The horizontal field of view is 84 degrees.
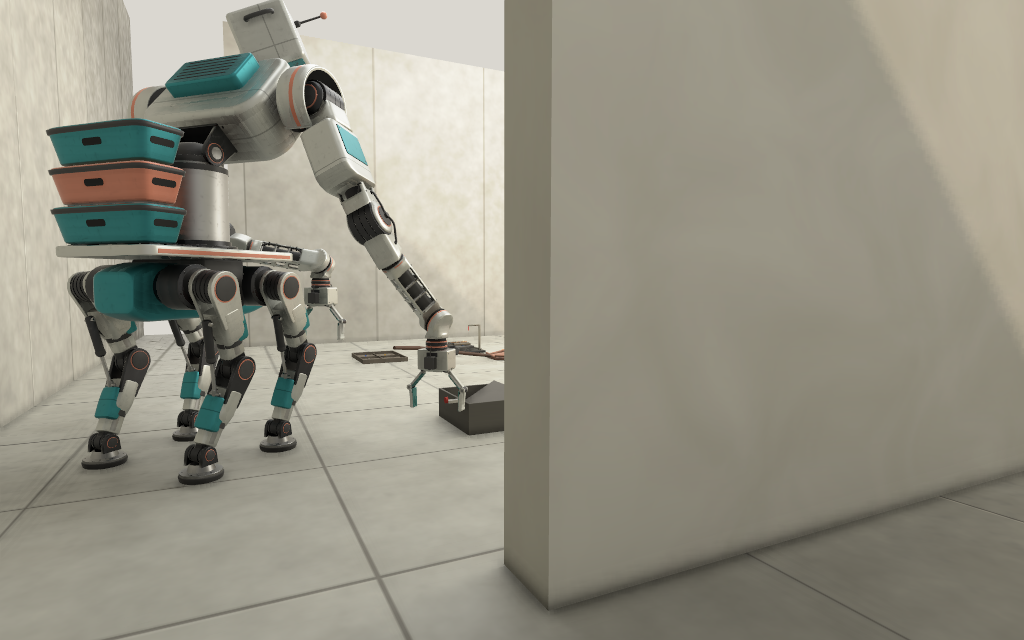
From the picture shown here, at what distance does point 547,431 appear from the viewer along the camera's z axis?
0.811m

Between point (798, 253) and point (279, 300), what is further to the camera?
point (279, 300)

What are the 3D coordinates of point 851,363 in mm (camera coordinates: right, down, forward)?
(656, 84, 1097)

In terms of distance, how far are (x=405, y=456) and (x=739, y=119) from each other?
114.0 centimetres

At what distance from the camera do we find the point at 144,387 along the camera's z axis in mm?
2511

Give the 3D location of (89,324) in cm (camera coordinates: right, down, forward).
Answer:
(-107.9, 1.1, 145.1)

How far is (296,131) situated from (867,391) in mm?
1539

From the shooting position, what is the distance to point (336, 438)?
5.621ft

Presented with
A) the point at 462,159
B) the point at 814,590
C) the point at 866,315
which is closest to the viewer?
the point at 814,590

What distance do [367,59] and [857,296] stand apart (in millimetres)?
4058

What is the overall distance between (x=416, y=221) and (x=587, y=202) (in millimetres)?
3814

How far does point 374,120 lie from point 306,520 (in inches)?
146.96

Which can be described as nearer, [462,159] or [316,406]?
[316,406]

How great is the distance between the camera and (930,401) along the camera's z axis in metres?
1.226

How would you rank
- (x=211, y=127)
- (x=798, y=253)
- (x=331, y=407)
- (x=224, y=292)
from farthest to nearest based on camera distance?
(x=331, y=407)
(x=211, y=127)
(x=224, y=292)
(x=798, y=253)

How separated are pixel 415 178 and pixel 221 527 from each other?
144.83 inches

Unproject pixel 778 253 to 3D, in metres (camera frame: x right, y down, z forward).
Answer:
(0.463, -0.116, 0.988)

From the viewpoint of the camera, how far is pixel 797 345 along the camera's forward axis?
102.5cm

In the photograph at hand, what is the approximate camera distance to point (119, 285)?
4.272 ft

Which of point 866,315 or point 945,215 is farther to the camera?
point 945,215

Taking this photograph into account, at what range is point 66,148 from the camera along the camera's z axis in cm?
129.4

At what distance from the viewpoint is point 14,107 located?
2.042m

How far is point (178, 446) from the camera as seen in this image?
64.15 inches
